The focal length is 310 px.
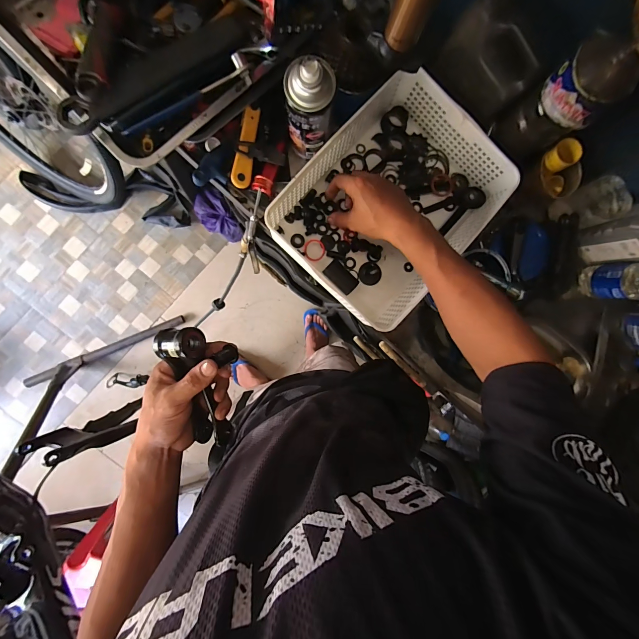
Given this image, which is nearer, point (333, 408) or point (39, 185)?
point (333, 408)

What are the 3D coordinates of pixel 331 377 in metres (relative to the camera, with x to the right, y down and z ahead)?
(0.022, 0.110, 0.584)

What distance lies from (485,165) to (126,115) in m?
0.523

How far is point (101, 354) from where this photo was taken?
1305 millimetres

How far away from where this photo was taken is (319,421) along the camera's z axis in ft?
1.352

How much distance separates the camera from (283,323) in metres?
1.393

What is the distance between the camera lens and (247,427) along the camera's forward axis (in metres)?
0.503

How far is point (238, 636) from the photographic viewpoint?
180mm

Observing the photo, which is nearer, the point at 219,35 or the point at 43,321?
the point at 219,35

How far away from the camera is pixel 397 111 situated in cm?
51.6

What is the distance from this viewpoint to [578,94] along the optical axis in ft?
1.150

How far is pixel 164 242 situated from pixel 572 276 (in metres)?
1.368

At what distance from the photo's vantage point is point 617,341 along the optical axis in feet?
1.999

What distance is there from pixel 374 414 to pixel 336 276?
220 millimetres

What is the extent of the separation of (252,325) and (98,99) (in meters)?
1.052

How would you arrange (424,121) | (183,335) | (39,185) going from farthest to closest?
(39,185) > (424,121) > (183,335)

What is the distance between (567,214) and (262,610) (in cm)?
64.8

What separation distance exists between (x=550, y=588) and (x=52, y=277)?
1681 mm

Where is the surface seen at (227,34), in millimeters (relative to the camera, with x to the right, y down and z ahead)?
(-121, -378, 410)

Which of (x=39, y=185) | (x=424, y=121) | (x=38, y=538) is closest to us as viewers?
(x=424, y=121)

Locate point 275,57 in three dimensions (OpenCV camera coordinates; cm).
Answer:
(-6.3, -37.5, 44.3)

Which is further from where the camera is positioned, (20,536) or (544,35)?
(20,536)

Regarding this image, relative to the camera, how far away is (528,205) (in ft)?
1.865
